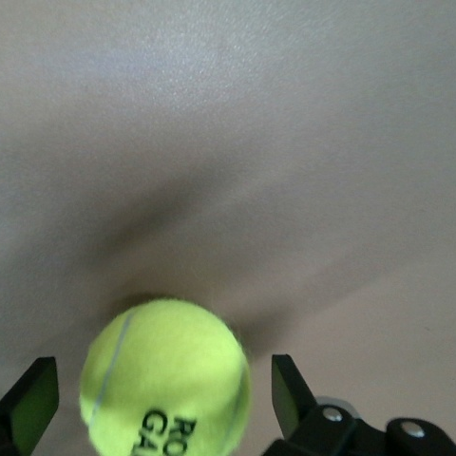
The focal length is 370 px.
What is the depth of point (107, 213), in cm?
15.9
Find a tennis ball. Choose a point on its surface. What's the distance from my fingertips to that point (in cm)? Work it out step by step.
Where the fingertips would meet: at (165, 363), depth ≈ 16.4 cm
Tennis ball: at (164, 385), depth ≈ 12.4 cm
Ahead = object depth - fingertip depth = 12.4 - 16.4 = -4.0 cm
Right of the fingertips ≈ 0.2 cm
Down from the fingertips ≈ -0.7 cm
Straight-line distance = sqrt(ahead^2 + right^2 + down^2) = sqrt((-4.0)^2 + 0.2^2 + (-0.7)^2) = 4.1 cm
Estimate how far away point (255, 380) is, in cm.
19.6
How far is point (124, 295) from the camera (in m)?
0.17
